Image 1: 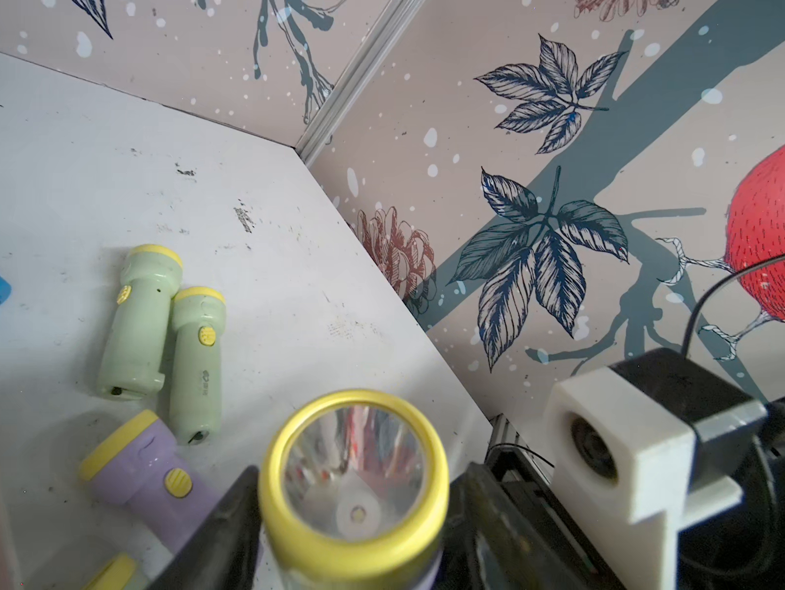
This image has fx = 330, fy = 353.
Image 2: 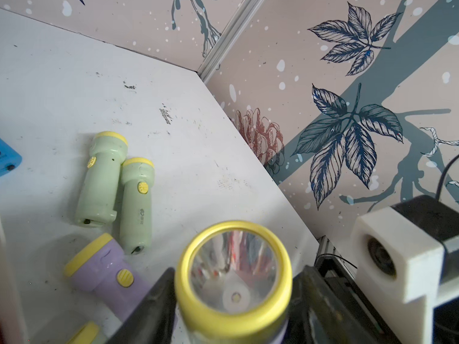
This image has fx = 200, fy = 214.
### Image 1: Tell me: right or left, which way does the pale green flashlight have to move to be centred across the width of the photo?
Right

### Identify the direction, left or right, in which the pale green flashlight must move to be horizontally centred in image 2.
Right

